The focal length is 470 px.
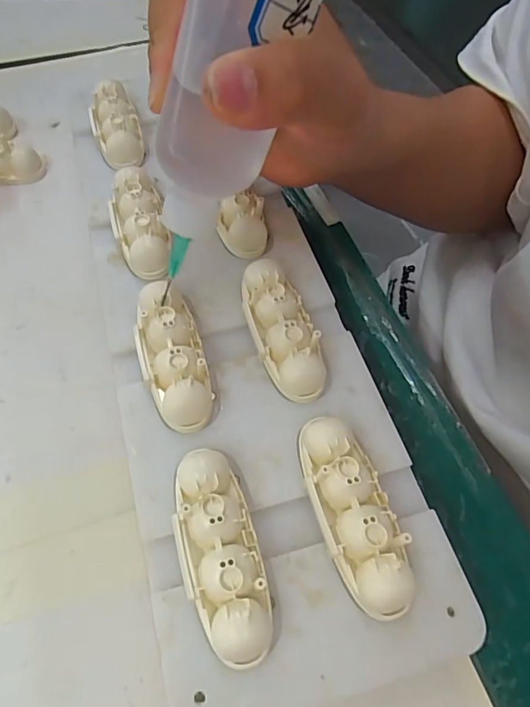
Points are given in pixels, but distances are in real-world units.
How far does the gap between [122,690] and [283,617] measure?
0.059 m

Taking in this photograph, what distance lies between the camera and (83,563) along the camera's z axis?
0.172m

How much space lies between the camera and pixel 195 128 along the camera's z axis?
0.492 feet

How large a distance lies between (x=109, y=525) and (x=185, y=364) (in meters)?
0.068

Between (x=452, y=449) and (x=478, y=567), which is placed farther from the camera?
(x=452, y=449)

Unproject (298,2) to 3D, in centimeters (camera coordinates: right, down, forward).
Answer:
(0.9, -9.6, 12.6)

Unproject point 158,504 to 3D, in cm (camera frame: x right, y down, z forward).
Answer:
(-3.8, 5.2, 16.5)

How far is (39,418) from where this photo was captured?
7.71 inches

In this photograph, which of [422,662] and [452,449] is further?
[452,449]

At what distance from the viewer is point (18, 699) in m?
0.152

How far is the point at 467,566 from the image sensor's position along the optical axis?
7.21 inches

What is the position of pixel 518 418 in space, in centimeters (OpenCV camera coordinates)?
(12.2, 3.1, 24.3)

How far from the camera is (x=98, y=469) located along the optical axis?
0.617 feet

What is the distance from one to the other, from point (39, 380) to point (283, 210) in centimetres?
14.1

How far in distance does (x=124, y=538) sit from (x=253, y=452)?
2.30 inches

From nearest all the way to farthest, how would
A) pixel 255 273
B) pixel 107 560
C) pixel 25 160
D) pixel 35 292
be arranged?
1. pixel 107 560
2. pixel 255 273
3. pixel 35 292
4. pixel 25 160

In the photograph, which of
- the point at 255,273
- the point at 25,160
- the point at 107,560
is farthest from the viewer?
the point at 25,160

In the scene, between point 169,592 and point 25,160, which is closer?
point 169,592

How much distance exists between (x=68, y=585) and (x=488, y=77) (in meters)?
0.338

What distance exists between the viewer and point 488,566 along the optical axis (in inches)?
7.24

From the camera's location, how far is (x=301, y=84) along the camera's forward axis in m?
0.127

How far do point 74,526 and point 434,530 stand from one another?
0.131m

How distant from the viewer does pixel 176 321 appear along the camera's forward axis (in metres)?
0.184
